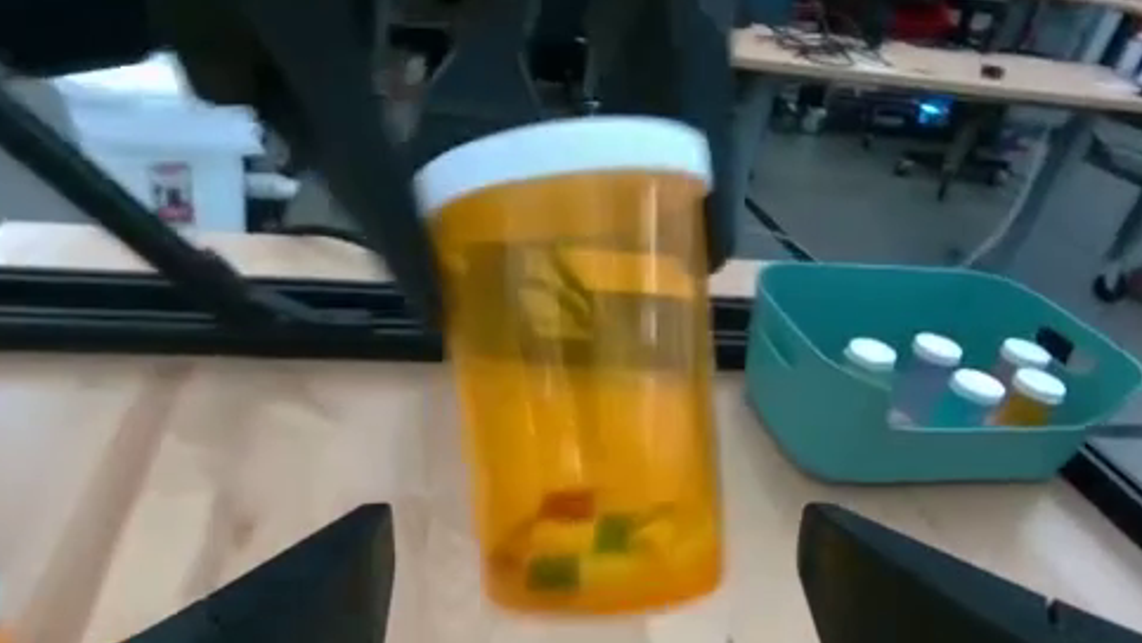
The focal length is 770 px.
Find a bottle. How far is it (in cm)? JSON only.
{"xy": [1034, 398], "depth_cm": 43.4}
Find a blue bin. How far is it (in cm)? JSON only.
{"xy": [826, 303], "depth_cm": 50.4}
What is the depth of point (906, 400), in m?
0.460
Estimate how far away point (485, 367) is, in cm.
11.4
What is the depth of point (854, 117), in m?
3.907
